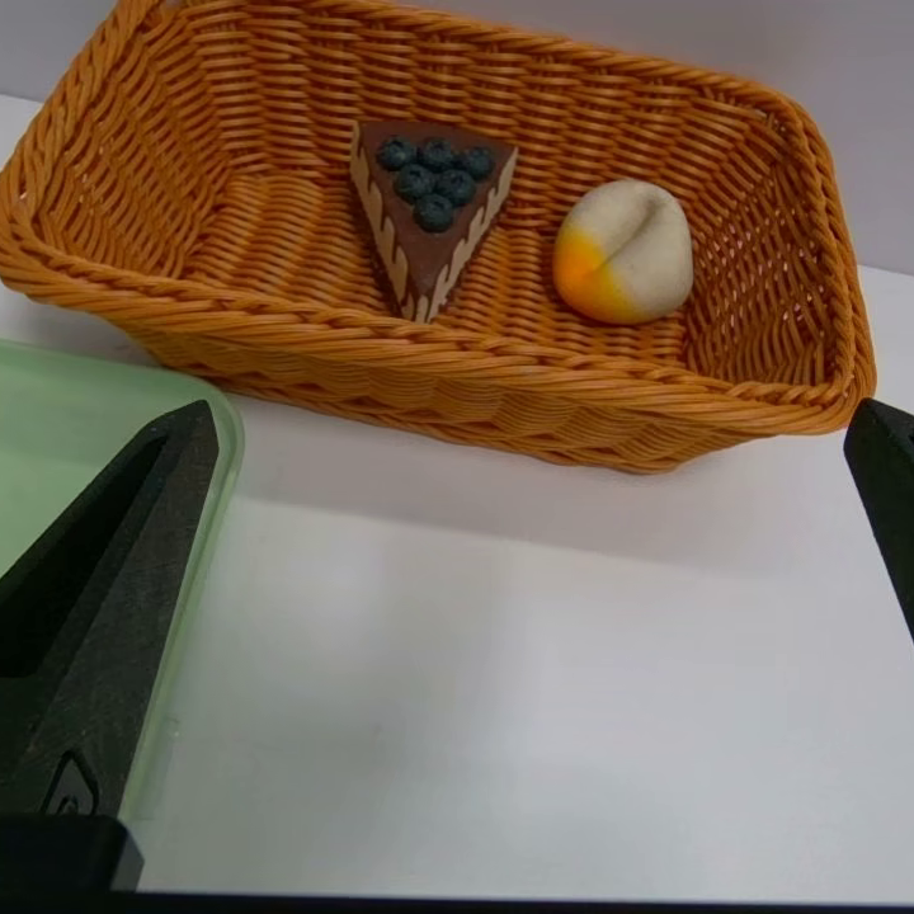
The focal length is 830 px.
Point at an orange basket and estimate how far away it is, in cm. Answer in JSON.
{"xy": [424, 368], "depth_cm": 25.3}
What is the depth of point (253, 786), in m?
0.256
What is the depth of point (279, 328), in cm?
24.9
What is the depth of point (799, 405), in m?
0.264
